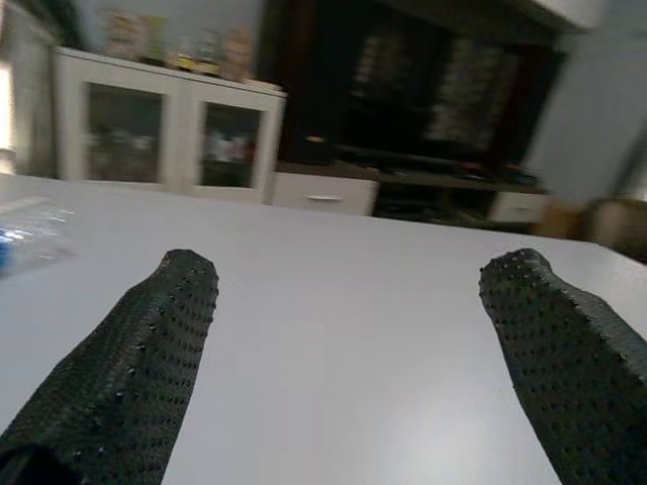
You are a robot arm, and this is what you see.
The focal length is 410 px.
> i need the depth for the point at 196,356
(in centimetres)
8.8cm.
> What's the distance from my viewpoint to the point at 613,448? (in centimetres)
6.1cm.
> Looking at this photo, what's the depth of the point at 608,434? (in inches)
2.5in.
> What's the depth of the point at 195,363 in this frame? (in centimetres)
8.6cm.
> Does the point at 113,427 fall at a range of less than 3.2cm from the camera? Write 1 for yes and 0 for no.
0
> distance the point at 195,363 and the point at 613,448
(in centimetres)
7.5cm.
